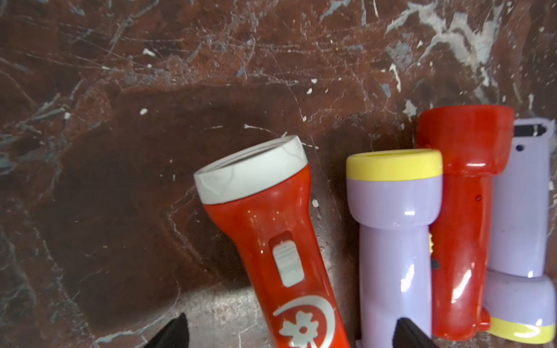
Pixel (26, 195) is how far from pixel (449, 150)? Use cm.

approximately 19.9 centimetres

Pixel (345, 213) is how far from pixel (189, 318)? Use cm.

approximately 10.0 centimetres

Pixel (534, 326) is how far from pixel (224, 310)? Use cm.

approximately 17.2 centimetres

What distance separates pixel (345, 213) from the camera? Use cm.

approximately 15.2 centimetres

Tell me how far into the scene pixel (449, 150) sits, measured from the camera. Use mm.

approximately 130 millimetres

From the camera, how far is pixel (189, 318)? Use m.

approximately 0.133 metres

